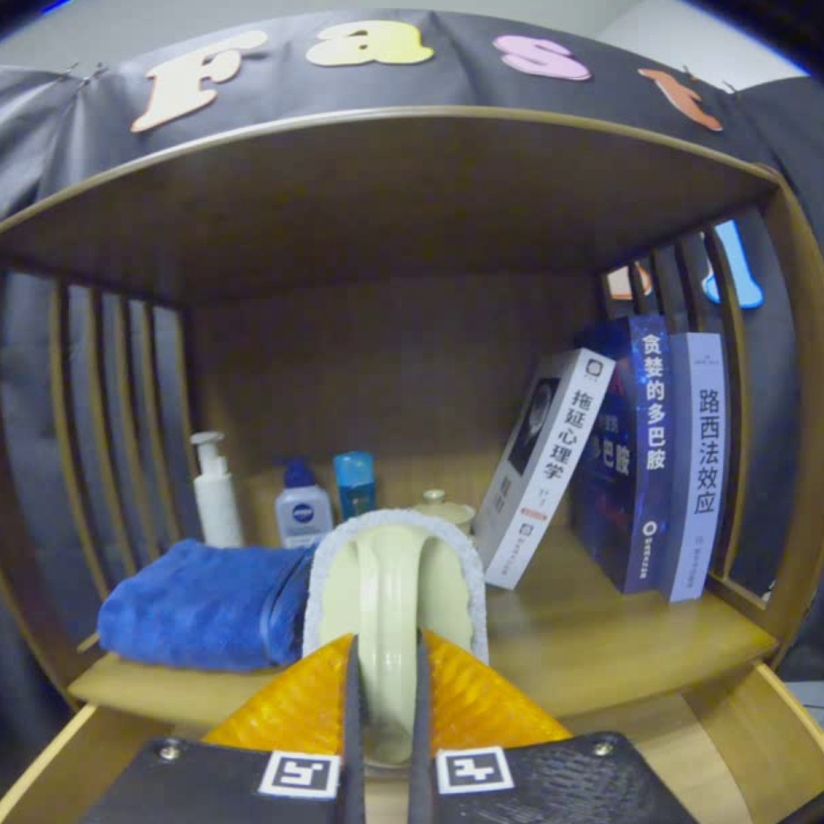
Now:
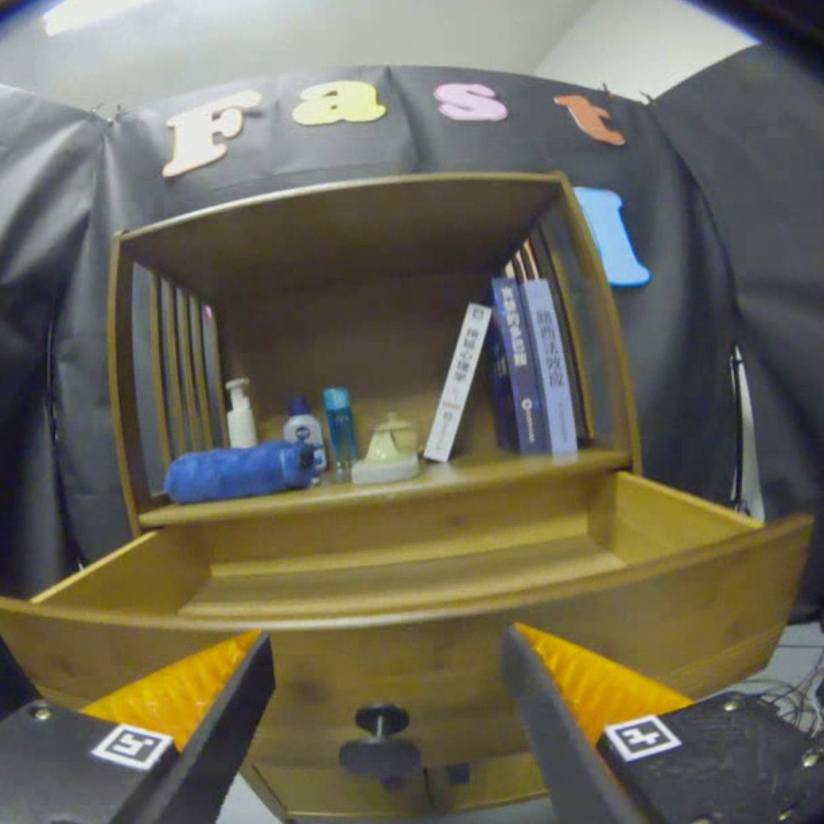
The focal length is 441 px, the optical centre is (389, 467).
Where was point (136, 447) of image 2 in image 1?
[43, 604]
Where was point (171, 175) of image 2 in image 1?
[142, 130]
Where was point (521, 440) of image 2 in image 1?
[629, 575]
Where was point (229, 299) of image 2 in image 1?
[203, 297]
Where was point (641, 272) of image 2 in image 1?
[755, 292]
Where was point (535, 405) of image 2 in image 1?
[660, 531]
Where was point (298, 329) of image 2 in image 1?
[302, 344]
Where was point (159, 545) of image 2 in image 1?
[107, 735]
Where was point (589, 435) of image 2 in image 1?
[721, 580]
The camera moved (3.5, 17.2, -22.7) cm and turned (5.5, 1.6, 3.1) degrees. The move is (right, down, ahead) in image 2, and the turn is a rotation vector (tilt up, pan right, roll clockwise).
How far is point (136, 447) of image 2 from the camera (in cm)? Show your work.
Same point in image 1: (43, 604)
Lens distortion: too large to triangulate
Estimated depth ≈ 43.5 cm
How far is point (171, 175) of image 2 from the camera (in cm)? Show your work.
Same point in image 1: (142, 130)
Lens distortion: too large to triangulate
Estimated depth ≈ 74.2 cm
